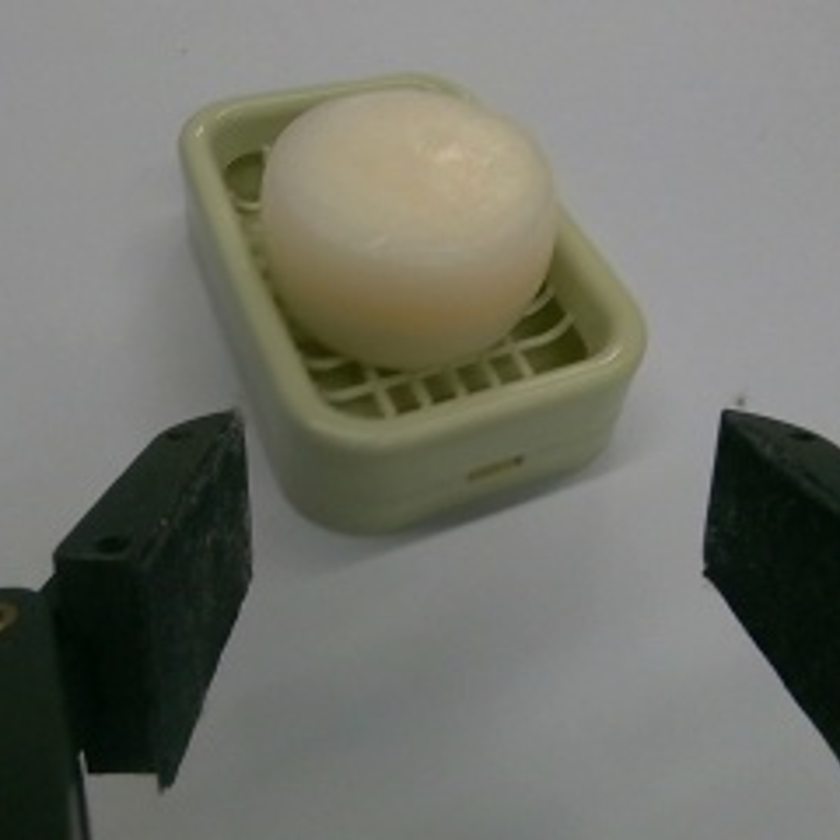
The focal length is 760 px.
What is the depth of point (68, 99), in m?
0.258
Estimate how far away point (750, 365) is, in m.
0.210
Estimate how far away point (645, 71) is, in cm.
29.6
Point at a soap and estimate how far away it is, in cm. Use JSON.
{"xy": [411, 222], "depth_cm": 15.6}
